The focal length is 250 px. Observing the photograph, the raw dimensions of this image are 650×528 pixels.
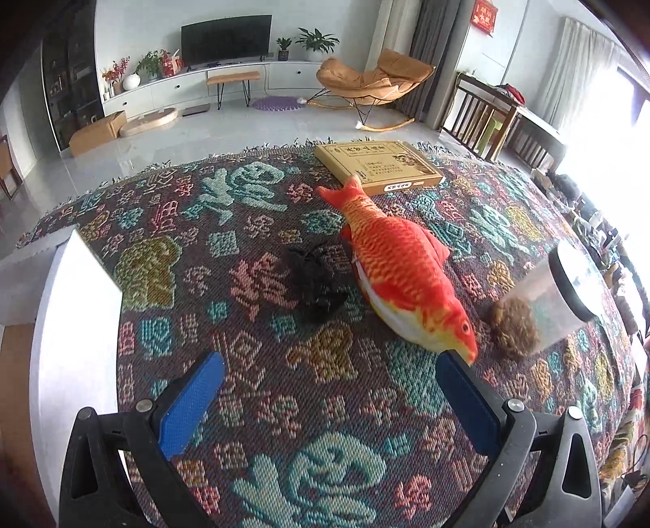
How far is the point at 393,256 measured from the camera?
0.703ft

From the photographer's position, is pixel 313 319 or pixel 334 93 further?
pixel 334 93

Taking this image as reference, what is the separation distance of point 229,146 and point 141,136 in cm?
102.7

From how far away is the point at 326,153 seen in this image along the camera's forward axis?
0.349 metres

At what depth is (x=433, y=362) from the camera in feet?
0.691

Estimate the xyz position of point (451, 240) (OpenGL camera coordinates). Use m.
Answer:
(0.164, 0.052, -0.306)

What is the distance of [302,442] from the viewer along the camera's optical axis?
0.162 metres

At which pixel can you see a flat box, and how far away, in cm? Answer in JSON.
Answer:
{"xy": [377, 166], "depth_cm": 34.7}

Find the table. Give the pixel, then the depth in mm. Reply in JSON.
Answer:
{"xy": [528, 211], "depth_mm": 424}

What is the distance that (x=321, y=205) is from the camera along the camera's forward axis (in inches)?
12.14

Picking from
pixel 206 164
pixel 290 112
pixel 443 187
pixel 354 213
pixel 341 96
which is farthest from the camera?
pixel 290 112

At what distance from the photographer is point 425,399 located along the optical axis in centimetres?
19.1

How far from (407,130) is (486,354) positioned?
6.930 ft

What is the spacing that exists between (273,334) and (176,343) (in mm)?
90

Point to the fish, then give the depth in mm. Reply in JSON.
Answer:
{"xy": [400, 276], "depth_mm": 208}

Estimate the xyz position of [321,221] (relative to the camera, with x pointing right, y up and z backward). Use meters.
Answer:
(-0.008, 0.068, -0.291)

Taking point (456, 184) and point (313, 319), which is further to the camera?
point (456, 184)

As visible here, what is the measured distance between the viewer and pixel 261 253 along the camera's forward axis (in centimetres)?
25.4

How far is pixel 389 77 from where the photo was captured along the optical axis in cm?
153.7

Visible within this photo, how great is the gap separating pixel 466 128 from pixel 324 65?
1.351 meters
